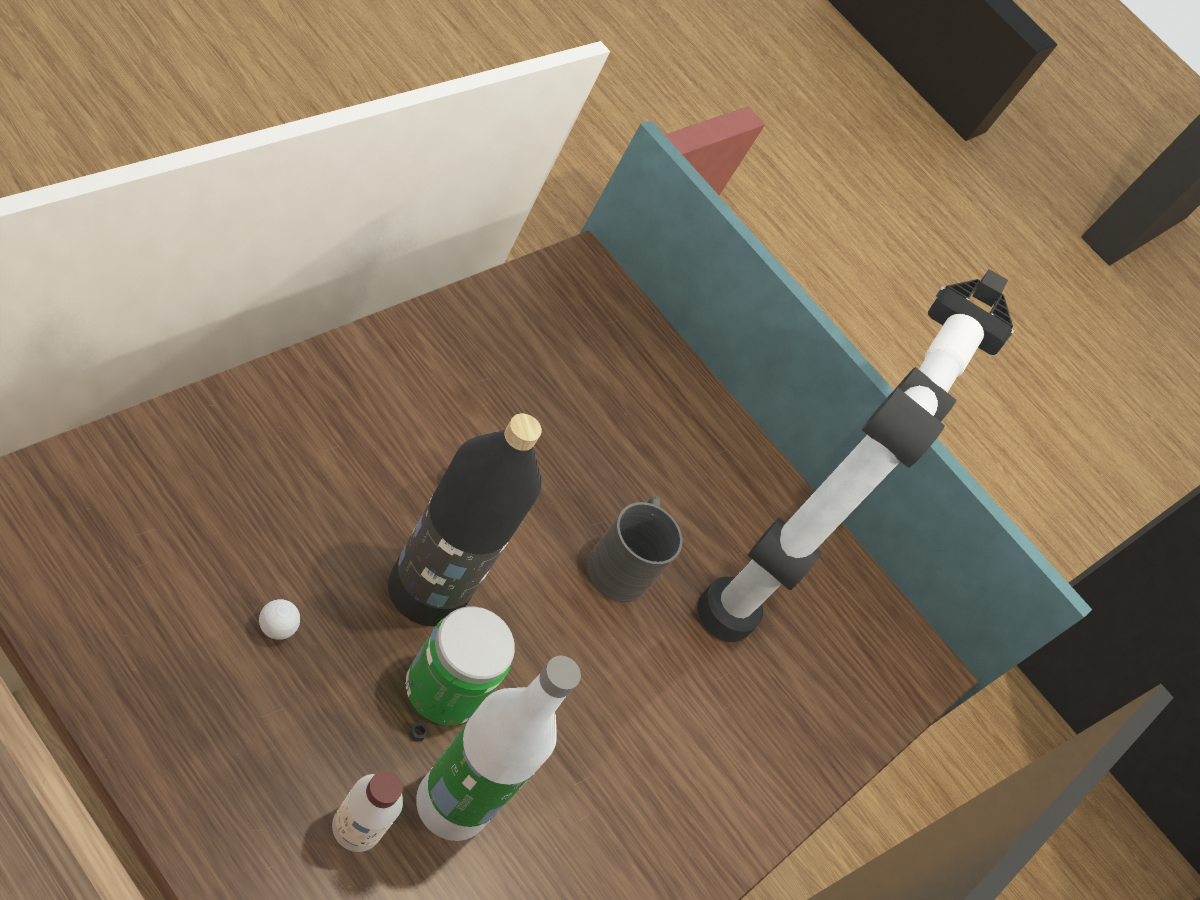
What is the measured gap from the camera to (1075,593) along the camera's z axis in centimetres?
156.1

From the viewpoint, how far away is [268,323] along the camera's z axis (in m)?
1.737

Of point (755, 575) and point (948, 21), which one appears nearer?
point (755, 575)

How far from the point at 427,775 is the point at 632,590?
337mm

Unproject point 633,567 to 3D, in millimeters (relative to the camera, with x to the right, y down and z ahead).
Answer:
(37, 129, 1489)

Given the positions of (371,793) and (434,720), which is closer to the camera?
(371,793)

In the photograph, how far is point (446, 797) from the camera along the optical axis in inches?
49.40

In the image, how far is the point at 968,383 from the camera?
352.0 cm

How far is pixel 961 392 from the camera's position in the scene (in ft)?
11.443

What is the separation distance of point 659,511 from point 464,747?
16.63 inches

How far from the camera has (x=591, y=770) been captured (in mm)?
1411

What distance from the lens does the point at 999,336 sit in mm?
1601

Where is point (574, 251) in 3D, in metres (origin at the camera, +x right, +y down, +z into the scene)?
(-0.035, -0.270, 1.842)

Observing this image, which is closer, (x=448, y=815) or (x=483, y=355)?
(x=448, y=815)

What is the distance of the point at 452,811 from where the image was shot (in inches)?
49.69

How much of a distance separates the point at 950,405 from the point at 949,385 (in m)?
0.042

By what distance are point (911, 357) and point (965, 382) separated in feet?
0.531
